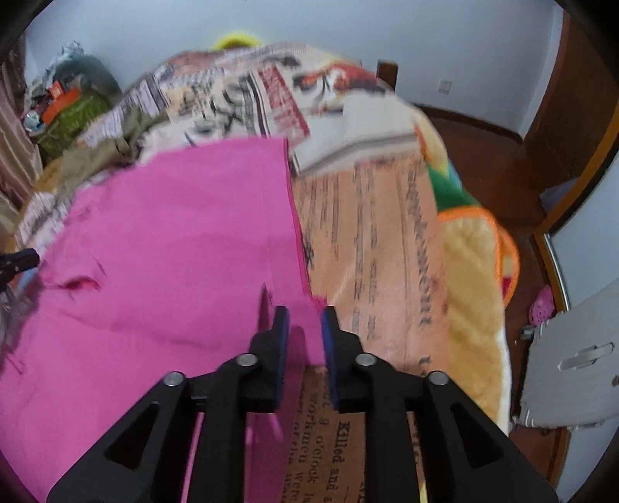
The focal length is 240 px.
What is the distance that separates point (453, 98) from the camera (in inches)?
43.67

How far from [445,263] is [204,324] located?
0.576 feet

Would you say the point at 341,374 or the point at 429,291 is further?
the point at 429,291

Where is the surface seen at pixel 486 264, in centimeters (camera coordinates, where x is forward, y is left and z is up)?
(16.4, -16.1, -0.6)

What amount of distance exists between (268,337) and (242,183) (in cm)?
17.8

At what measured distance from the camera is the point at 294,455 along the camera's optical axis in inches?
4.31

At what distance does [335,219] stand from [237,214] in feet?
0.279

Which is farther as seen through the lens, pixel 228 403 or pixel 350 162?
pixel 350 162

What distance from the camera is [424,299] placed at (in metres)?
0.157

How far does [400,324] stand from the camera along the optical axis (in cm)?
15.2

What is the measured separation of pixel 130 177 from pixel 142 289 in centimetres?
18.6

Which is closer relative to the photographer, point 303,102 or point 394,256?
point 394,256

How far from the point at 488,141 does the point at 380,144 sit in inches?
67.14

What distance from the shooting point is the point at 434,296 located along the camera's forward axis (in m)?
0.156

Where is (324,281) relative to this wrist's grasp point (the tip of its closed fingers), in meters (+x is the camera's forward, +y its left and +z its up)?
(0.048, -0.016, 0.018)

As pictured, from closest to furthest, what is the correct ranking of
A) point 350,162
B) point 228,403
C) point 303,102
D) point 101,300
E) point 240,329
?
1. point 228,403
2. point 240,329
3. point 101,300
4. point 350,162
5. point 303,102

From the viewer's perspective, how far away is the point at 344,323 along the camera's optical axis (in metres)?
0.160

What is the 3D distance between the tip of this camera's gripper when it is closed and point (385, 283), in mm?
73

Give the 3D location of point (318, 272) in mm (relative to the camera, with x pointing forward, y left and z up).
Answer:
(181, -13, -12)

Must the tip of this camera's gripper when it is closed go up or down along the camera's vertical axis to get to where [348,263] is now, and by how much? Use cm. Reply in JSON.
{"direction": "up", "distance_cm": 3.2}

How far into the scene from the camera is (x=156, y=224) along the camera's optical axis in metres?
0.193

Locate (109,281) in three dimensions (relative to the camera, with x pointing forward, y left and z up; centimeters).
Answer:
(14.6, 15.6, -2.0)

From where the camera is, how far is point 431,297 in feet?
0.512

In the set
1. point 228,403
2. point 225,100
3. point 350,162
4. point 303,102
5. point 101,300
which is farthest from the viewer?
point 225,100

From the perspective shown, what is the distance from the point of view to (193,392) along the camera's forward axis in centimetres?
6.0

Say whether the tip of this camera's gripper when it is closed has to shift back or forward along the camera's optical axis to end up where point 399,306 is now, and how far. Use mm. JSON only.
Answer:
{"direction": "forward", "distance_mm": 29}

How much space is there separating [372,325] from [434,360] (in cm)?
5.2
